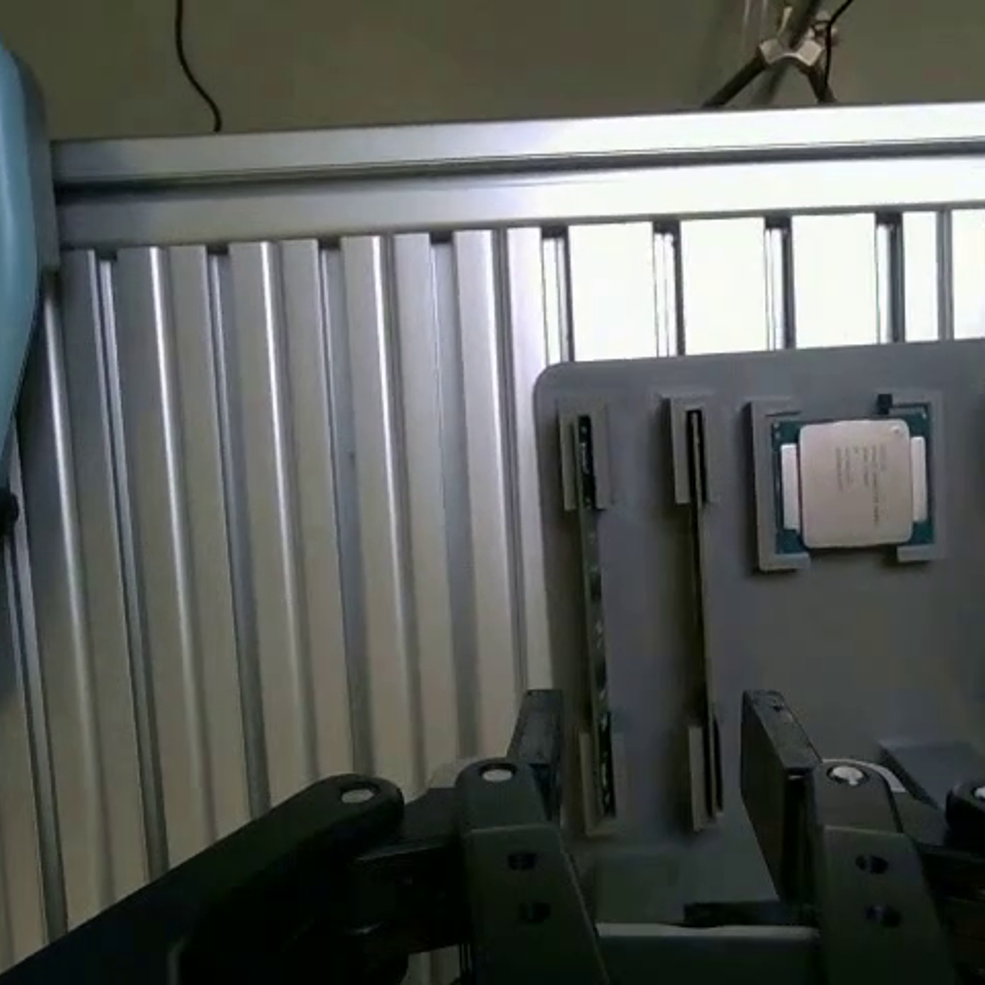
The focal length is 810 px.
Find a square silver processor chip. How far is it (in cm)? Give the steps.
Pixel: (854, 462)
Edge pixels: (853, 420), (860, 545)
Apparent size = √((860 − 853)² + (545 − 420)²) = 125 px
Real size ≈ 4.2 cm
Depth = focal length × real size / apparent size = 810 × 4.2 / 125 = 27.2 cm
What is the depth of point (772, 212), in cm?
28.8
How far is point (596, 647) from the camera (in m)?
0.272
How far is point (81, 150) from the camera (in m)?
0.286
